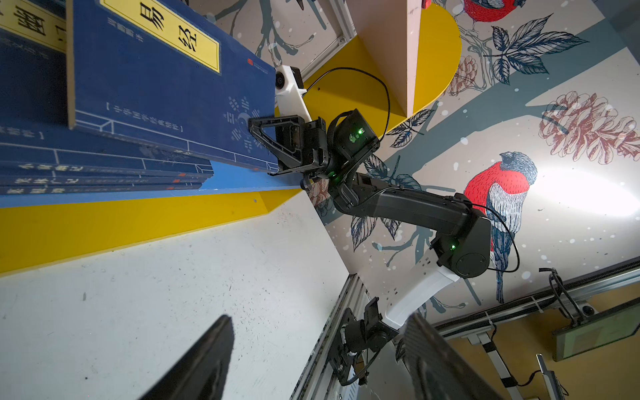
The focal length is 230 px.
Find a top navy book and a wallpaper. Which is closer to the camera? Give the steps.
Top navy book: pixel (170, 86), depth ~ 17.8 cm
Wallpaper: pixel (525, 139), depth ~ 65.5 cm
Compare the depths: 17.8 < 65.5
Answer: top navy book
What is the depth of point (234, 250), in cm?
44.4
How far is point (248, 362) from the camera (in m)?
0.36
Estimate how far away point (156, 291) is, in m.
0.30
